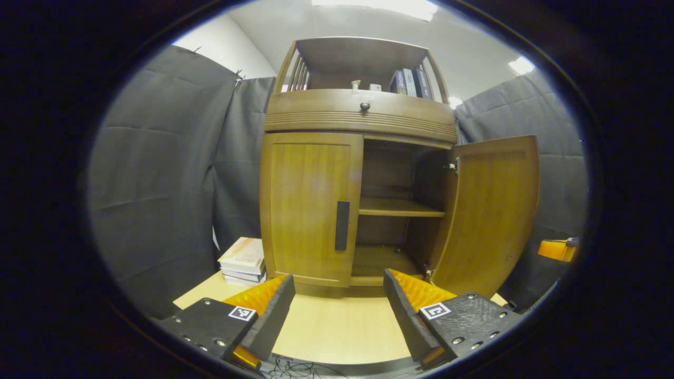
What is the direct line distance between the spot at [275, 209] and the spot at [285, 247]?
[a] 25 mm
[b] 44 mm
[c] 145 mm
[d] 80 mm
c
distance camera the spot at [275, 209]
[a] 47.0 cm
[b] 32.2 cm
a
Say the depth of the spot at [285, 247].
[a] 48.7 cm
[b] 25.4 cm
a
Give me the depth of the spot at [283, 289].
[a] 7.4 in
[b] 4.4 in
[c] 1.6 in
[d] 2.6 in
b
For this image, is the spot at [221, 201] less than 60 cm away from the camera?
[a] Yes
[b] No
b
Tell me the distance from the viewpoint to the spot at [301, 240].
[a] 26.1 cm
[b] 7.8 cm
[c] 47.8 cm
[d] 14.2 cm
c
